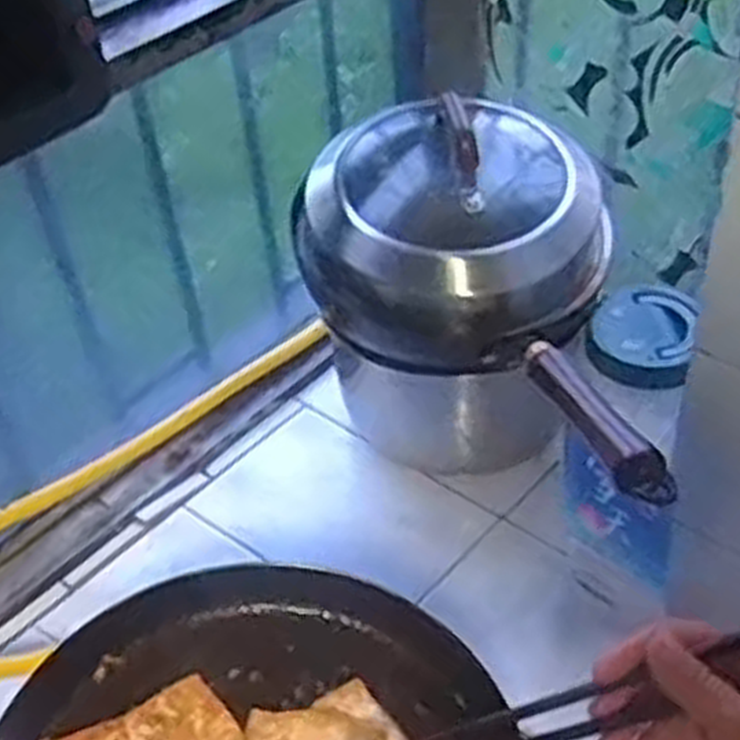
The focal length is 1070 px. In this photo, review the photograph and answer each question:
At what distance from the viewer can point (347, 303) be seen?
800 millimetres

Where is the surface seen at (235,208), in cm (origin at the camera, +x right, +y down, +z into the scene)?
(-11.7, -14.3, 99.0)

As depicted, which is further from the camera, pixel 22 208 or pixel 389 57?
pixel 389 57

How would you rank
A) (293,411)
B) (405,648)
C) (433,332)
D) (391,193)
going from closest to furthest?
(405,648), (433,332), (391,193), (293,411)

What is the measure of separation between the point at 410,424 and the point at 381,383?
0.140ft

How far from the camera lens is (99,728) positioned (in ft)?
1.920

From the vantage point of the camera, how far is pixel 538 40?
914 millimetres

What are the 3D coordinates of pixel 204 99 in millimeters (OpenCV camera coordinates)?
(-134, -223, 931)

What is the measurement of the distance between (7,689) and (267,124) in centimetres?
52.2

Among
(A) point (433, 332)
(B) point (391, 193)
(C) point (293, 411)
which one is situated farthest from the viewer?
(C) point (293, 411)

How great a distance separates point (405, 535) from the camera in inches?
34.30

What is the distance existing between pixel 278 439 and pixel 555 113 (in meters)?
0.374

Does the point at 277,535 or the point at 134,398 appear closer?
the point at 277,535

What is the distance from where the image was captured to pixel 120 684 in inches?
24.36

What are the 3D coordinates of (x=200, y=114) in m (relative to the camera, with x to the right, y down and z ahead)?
(-0.138, -0.210, 0.931)

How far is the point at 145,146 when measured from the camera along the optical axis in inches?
35.27

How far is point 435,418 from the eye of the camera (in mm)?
887

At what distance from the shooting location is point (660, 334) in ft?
2.569

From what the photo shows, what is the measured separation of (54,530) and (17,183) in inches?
10.56

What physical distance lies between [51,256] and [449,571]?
0.397 metres

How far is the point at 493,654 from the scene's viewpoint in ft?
2.621

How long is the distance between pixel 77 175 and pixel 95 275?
8.5 cm
